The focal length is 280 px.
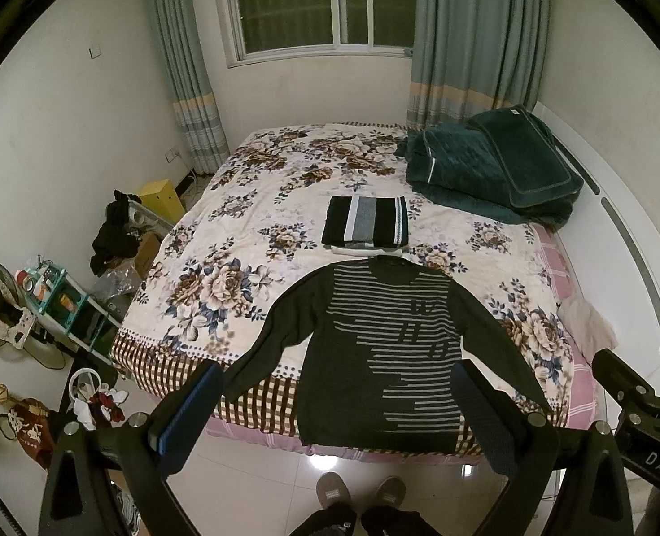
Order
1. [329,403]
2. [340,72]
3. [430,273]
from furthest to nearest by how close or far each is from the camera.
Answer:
[340,72]
[430,273]
[329,403]

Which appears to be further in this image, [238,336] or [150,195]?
[150,195]

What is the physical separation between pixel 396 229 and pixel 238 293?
55.9 centimetres

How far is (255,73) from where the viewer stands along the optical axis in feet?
5.027

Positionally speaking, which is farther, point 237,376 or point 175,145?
point 175,145

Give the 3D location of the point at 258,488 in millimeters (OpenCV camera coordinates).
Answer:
(-289, 867, 793)

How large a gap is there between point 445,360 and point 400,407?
182mm

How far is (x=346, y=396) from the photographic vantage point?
64.3 centimetres

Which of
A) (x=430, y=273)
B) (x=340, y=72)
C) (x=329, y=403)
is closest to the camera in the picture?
(x=329, y=403)

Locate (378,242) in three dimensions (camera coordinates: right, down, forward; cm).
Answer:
(15.5, -8.2, 87.4)

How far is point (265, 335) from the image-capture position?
0.739 m

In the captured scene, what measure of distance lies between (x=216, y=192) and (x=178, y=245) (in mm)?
355

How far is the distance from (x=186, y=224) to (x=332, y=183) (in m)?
0.681

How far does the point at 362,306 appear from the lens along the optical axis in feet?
2.639

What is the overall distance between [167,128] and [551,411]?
2.746m

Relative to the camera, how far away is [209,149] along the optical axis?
1927 millimetres

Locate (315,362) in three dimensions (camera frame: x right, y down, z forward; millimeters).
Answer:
(-40, 251, 697)

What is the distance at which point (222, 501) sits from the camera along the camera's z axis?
2.453ft

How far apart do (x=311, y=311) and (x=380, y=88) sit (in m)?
1.563

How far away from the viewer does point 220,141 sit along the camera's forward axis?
76.10 inches

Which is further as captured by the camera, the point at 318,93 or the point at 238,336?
the point at 318,93

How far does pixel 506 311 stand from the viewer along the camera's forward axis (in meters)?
0.765

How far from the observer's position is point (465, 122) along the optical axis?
119.7 cm
